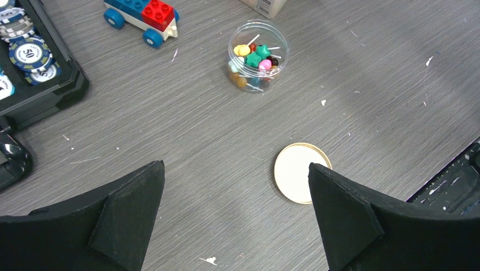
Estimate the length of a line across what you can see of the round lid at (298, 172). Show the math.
Physical size ≈ 8.4 cm
Opposite edges: (285, 195), (314, 145)
Apparent size = √((314 - 285)² + (195 - 145)²) = 58 px
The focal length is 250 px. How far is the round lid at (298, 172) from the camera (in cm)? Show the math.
Distance from the camera = focal length · physical size / apparent size = 250 · 8.4 / 58 = 36.2 cm
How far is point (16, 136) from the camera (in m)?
0.306
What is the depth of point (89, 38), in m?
0.356
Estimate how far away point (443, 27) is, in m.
0.466
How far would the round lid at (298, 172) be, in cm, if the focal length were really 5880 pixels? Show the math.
Distance from the camera = focal length · physical size / apparent size = 5880 · 8.4 / 58 = 851.6 cm
